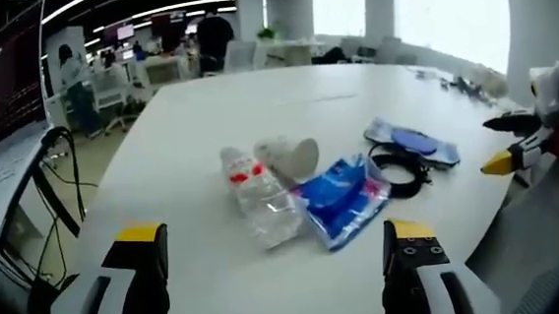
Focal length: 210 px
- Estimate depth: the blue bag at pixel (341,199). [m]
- I'd estimate 0.243 m.
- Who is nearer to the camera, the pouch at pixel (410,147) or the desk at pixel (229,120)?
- Pretty sure it's the pouch.
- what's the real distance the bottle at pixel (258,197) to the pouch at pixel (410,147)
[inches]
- Close to 12.4 in.
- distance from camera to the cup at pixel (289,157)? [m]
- It's 0.275 m away.
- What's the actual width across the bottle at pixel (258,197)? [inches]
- Probably around 2.2 in.
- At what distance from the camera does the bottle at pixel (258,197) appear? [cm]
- 23.1 cm from the camera.
